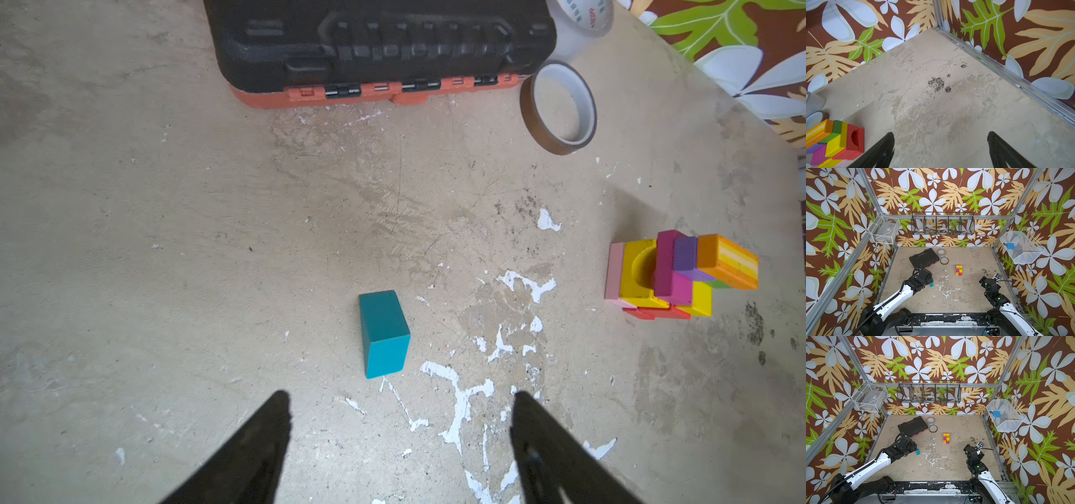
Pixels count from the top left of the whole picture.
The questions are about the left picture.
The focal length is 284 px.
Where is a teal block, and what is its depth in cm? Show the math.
Location: (383, 334)
Opposite edges: (361, 336), (409, 332)
Size in the image = √((409 - 361)² + (336 - 332)²) = 48 px
Real size ≈ 3.3 cm
Depth = focal length · real size / size in the image = 284 · 3.3 / 48 = 19.5 cm
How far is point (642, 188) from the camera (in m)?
0.351
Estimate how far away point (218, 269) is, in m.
0.189
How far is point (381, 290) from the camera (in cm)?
22.3
